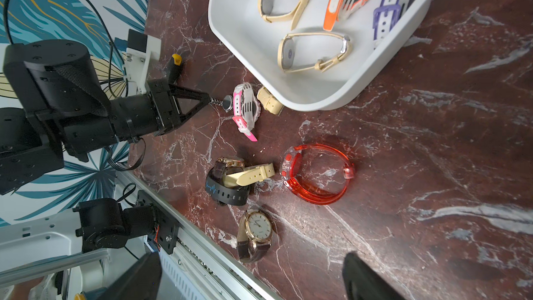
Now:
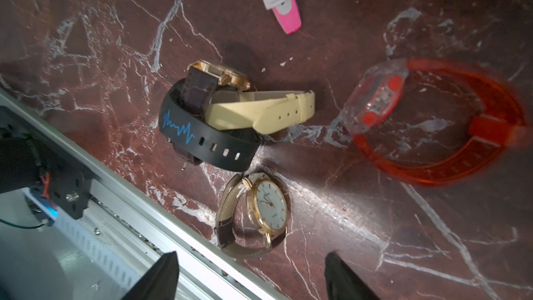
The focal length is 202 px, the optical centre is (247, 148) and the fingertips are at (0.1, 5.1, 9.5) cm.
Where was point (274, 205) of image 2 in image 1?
[261, 226]
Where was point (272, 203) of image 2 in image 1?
[260, 225]
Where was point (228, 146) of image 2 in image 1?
[234, 194]
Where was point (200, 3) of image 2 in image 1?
[225, 129]
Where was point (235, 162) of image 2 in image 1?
[238, 201]
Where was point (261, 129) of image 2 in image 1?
[242, 184]
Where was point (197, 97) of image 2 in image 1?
[217, 173]
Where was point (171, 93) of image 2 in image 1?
[208, 173]
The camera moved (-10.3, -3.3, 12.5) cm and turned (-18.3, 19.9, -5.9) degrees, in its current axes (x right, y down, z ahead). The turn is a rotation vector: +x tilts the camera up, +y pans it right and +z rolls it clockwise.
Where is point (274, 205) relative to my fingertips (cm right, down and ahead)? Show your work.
Match in image 1: (261, 226)
Lens distortion: small
With the camera's turn undone = (261, 226) rotated by (18.3, -19.9, 5.9) degrees = (186, 157)
Disparity in x = 186 − 274 = -88 px
Pixels from centre = 186 − 247 = -61 px
Depth = (focal length × move right − pixels from centre × move ahead) ÷ disparity = (202 × (-10.3) − (-61) × 12.5) ÷ (-88) = (-2080.6 − (-762.5)) ÷ (-88) = -1318.1 ÷ (-88) = 15.0 cm
Right of the camera ≈ 2.0 cm
Down from the camera ≈ 4.0 cm
From the fingertips = (right, down, depth) − fingertips = (2.0, 4.0, 15.0) − (0.1, 5.1, 9.5) = (1.9, -1.1, 5.5) cm
If I closed now, would that point be between the fingertips? no
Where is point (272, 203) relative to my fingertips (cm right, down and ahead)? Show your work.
Match in image 1: (260, 225)
Lens distortion: small
With the camera's turn undone = (260, 225) rotated by (18.3, -19.9, 5.9) degrees = (185, 156)
Disparity in x = 185 − 272 = -87 px
Pixels from centre = 185 − 247 = -62 px
Depth = (focal length × move right − pixels from centre × move ahead) ÷ disparity = (202 × (-10.3) − (-62) × 12.5) ÷ (-87) = (-2080.6 − (-775)) ÷ (-87) = -1305.6 ÷ (-87) = 15.0 cm
Right of the camera ≈ 1.8 cm
Down from the camera ≈ 3.8 cm
From the fingertips = (right, down, depth) − fingertips = (1.8, 3.8, 15.0) − (0.1, 5.1, 9.5) = (1.7, -1.3, 5.5) cm
If I closed now, would that point be between the fingertips? no
